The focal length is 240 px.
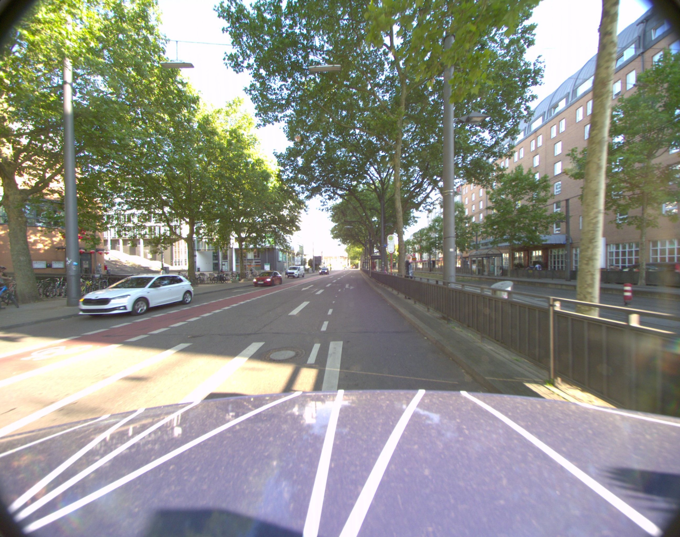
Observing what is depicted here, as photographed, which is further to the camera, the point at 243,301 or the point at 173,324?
the point at 243,301

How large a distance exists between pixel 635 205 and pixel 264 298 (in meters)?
22.8

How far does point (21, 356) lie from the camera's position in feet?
16.6

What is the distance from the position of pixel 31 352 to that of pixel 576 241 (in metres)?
45.7

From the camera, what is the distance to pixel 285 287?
21.3m

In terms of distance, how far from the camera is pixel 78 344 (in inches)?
228

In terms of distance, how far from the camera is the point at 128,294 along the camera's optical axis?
8499 mm

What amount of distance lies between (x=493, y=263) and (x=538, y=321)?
3020cm

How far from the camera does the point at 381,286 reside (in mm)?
16899

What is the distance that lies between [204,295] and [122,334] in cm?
1038

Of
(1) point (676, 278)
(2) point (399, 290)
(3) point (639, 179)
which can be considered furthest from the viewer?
(3) point (639, 179)

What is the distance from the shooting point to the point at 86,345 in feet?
18.5

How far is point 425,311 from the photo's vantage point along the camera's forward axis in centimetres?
709

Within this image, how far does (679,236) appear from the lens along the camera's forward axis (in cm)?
2122

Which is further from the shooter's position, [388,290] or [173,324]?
[388,290]

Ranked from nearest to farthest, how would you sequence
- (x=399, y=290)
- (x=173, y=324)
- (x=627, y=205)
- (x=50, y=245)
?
1. (x=173, y=324)
2. (x=399, y=290)
3. (x=627, y=205)
4. (x=50, y=245)

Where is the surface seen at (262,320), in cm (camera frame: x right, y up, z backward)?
(-260, -162, -788)

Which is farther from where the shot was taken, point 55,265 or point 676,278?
point 55,265

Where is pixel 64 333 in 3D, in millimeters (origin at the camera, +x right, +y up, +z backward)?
(-7892, -1789, -6811)

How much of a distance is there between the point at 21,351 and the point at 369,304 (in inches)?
388

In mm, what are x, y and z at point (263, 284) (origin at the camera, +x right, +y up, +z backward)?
(-7120, -1179, -21669)

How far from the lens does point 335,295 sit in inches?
555

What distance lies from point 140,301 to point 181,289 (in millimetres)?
2013
